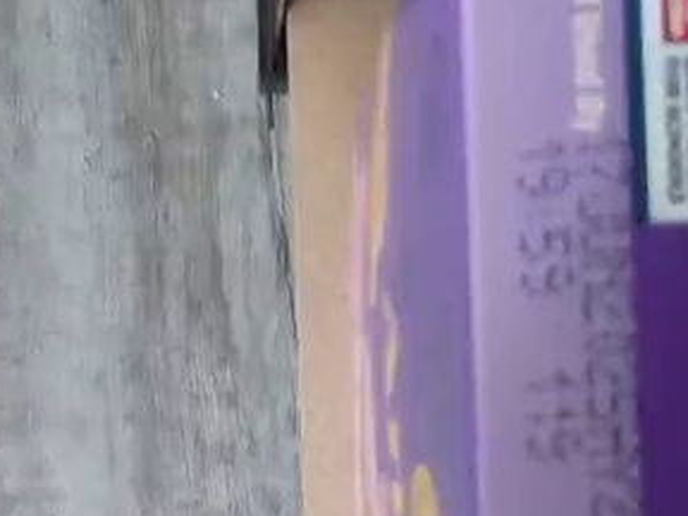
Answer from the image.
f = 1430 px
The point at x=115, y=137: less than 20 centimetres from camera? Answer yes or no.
no

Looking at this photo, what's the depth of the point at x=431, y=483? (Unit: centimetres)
I'd say 13.9 centimetres.

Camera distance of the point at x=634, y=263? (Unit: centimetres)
I'd estimate 11.2 centimetres.

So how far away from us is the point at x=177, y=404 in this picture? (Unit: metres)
The depth is 0.382 metres.

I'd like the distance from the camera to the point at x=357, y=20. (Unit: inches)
It's 12.3 inches away.

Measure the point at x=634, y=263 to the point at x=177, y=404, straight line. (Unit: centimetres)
Straight line: 28.1 centimetres.

